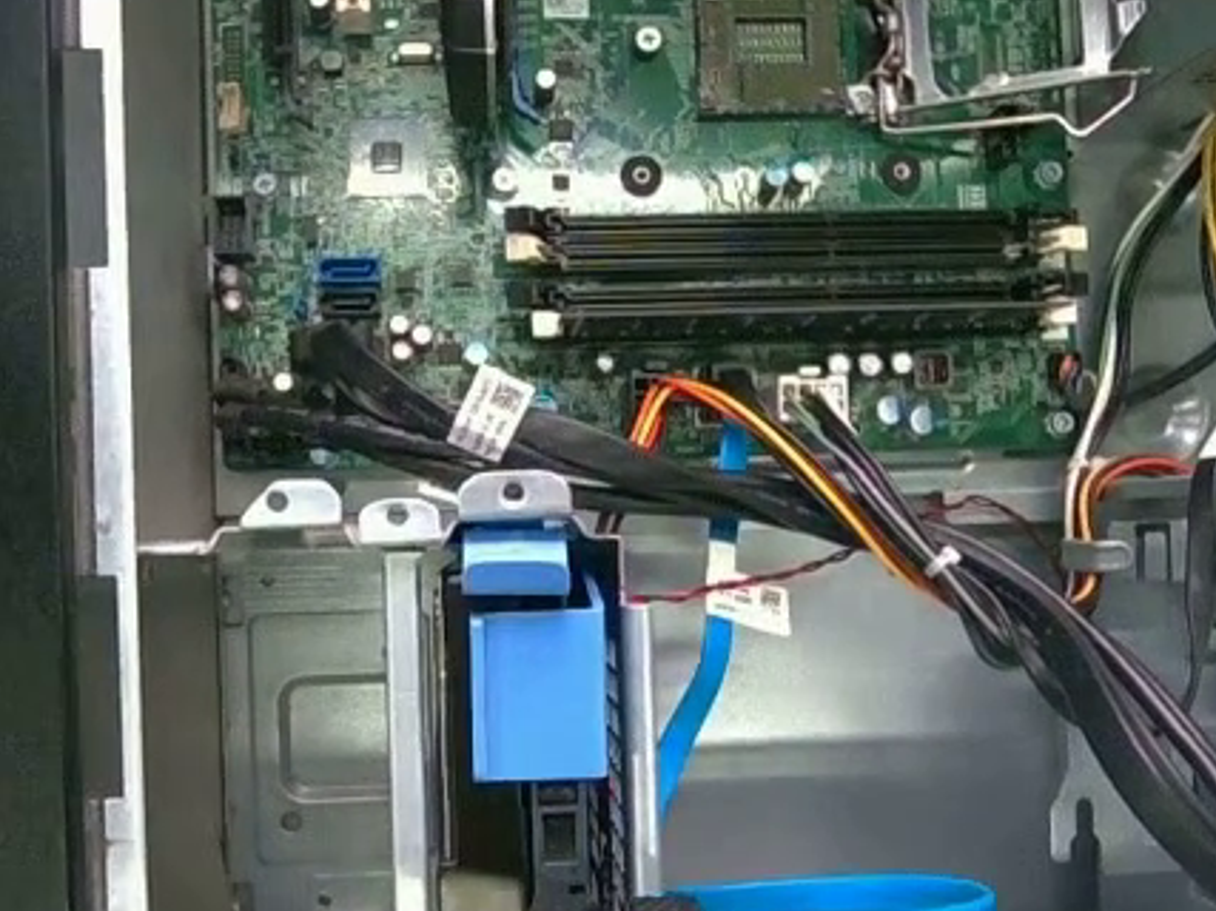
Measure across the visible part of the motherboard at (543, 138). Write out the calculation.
Physical span ≈ 24.2 cm
Edge pixels: (212, 138), (1066, 138)
Span in pixels = 1066 − 212 = 854 px
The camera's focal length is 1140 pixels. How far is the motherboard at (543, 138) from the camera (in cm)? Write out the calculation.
Depth = focal length × physical span ÷ span in pixels = 1140 × 24.2 ÷ 854 = 32.3 cm
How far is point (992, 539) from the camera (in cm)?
32.8
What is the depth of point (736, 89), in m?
0.319
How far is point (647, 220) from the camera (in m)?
0.311
